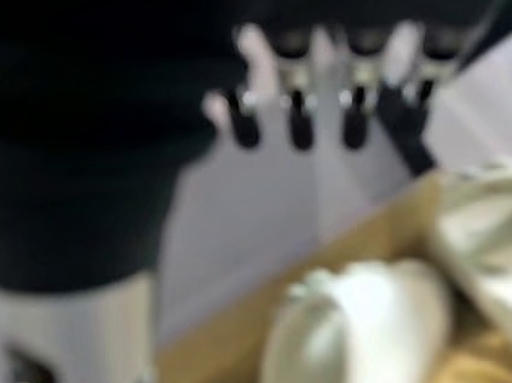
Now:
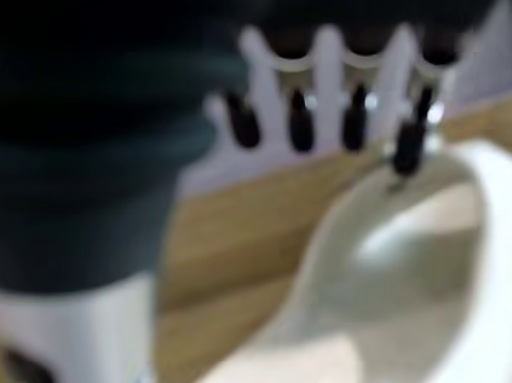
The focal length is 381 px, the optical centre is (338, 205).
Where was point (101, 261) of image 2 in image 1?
on the gripper
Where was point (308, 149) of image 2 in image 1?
on the gripper
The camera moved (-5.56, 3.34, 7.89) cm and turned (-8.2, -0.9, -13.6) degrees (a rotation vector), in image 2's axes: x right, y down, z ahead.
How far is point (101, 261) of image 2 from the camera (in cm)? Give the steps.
Match in image 1: it moves with the camera, so can't triangulate
Depth ≈ 6.3 cm
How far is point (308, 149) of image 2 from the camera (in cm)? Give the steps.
Match in image 1: it moves with the camera, so can't triangulate
Depth ≈ 18.5 cm
